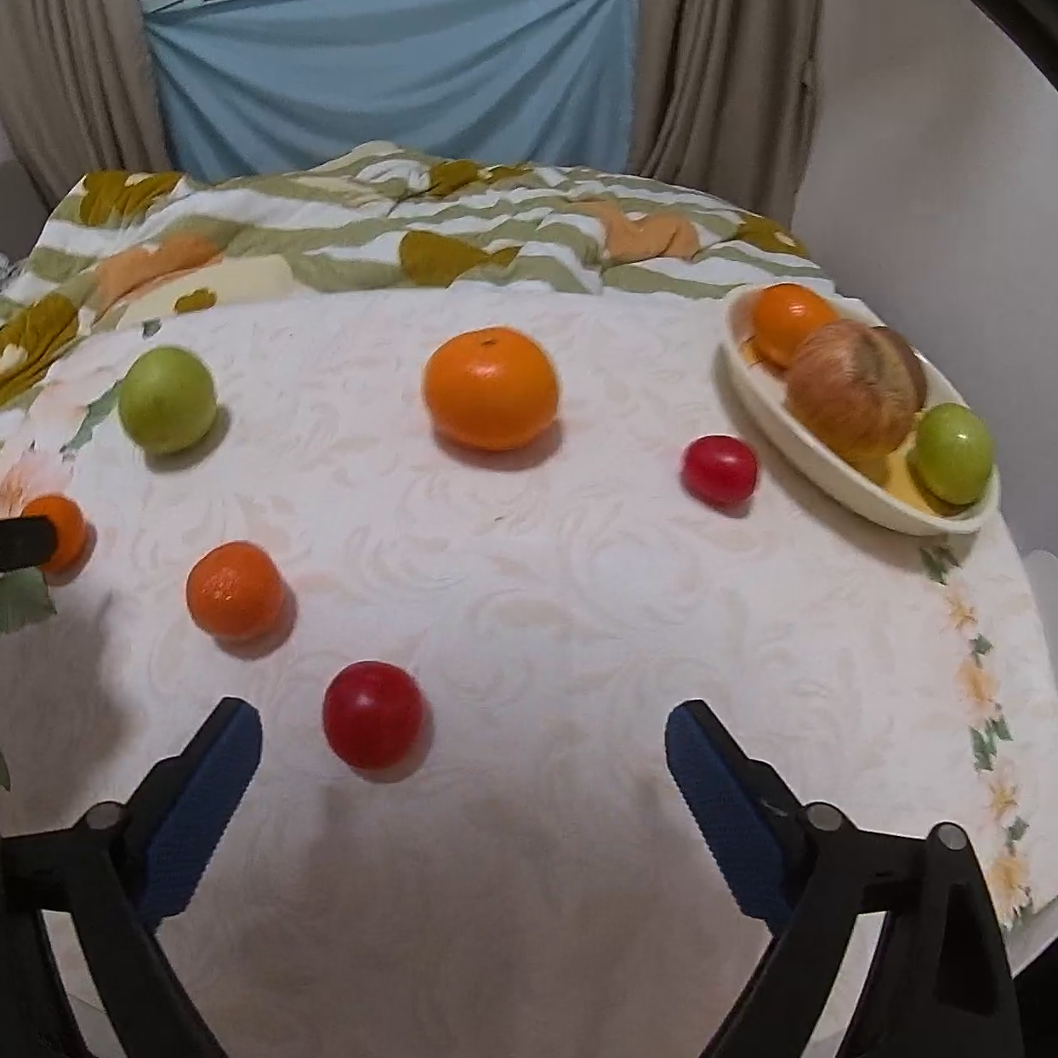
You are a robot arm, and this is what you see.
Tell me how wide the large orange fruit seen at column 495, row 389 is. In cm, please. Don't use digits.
Six centimetres

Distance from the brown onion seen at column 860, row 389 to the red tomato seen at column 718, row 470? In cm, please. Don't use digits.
Eight centimetres

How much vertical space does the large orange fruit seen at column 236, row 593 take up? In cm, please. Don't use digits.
Three centimetres

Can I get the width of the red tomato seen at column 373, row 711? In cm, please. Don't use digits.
Three centimetres

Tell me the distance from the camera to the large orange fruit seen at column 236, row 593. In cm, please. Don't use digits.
Sixteen centimetres

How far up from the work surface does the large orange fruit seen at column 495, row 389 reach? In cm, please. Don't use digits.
Four centimetres

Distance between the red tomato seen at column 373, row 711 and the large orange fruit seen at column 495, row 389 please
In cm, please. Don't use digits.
Thirteen centimetres

